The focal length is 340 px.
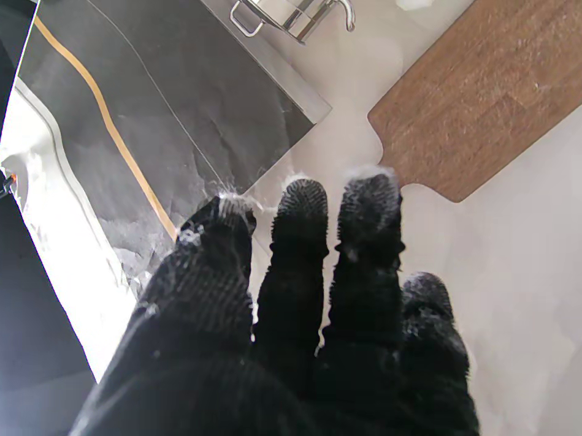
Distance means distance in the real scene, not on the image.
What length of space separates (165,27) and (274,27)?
10.73 inches

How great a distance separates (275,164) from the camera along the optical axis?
513mm

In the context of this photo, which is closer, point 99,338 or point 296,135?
point 296,135

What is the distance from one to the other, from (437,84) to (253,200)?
0.951 ft

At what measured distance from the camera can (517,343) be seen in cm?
35.9

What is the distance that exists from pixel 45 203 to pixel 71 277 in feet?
0.807

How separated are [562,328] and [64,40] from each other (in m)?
1.121

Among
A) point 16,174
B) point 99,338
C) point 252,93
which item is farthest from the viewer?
point 16,174

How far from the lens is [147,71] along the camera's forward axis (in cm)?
68.5

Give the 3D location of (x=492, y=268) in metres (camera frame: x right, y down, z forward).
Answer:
(0.217, 0.055, 0.373)

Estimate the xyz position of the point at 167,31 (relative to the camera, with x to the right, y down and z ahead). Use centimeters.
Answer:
(-24.5, -36.9, 66.2)

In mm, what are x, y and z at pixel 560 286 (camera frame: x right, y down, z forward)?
(267, 69, 345)

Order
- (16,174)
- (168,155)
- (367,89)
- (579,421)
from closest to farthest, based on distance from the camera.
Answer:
(579,421) < (367,89) < (168,155) < (16,174)

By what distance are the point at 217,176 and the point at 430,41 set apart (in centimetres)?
35.5

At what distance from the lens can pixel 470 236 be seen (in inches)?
15.16

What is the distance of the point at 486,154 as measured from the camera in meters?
0.381

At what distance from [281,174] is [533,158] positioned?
0.993 ft

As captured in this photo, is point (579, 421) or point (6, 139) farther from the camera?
point (6, 139)

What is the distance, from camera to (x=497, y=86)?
379 mm

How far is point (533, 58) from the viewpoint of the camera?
36.4cm

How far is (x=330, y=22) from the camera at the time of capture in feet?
1.583

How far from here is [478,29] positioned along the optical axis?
1.283 ft

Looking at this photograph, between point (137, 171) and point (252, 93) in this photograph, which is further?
point (137, 171)
